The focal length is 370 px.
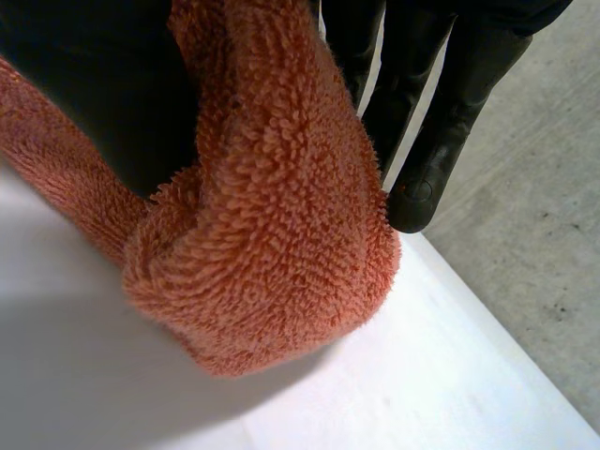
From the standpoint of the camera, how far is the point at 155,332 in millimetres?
116

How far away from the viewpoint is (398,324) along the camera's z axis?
25.4 cm

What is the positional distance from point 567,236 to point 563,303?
93 millimetres

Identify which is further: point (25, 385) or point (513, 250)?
point (513, 250)

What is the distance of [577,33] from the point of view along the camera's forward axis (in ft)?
1.74

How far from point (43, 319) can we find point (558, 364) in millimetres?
620

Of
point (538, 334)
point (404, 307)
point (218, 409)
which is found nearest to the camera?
point (218, 409)

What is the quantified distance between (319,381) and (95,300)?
93 millimetres

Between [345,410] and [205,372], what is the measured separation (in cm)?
6.7

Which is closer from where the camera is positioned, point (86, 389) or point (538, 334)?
point (86, 389)

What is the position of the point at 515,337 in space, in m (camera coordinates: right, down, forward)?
(0.321, 0.169, 0.538)

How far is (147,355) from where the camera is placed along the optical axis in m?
0.11

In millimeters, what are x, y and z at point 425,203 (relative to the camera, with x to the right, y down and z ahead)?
(39, -6, 113)

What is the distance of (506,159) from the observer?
1.860 feet

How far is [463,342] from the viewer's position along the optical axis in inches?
12.98

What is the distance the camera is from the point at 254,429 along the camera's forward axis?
11.6 centimetres

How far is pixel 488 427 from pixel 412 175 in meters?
0.21

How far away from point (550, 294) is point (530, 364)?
0.344 ft

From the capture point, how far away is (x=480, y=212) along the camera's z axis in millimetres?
581

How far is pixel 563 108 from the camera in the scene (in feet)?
1.74

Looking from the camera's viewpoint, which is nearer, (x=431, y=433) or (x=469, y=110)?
(x=469, y=110)

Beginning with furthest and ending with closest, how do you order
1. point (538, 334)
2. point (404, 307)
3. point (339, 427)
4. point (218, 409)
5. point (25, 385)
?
point (538, 334)
point (404, 307)
point (339, 427)
point (218, 409)
point (25, 385)

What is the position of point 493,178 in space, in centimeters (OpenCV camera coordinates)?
(30.8, -6.8, 57.5)
